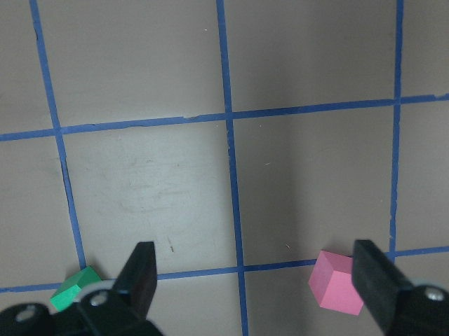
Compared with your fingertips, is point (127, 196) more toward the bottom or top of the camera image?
Point (127, 196) is closer to the top edge than the fingertips.

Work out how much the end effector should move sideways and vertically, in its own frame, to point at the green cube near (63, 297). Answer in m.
To line the gripper up with the green cube near (63, 297) in its own frame, it should move 0.25 m left and 0.20 m down.

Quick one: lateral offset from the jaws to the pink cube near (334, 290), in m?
0.13 m right to line up with the pink cube near (334, 290).

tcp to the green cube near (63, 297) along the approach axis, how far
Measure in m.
Estimated 0.26 m.

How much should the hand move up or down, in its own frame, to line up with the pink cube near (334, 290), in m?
For the arm to point straight at the pink cube near (334, 290), its up/down shift in the gripper's own frame is 0.19 m down.

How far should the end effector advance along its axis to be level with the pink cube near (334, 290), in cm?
About 27 cm.

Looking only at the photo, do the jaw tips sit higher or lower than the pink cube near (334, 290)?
The jaw tips are higher in the photo.

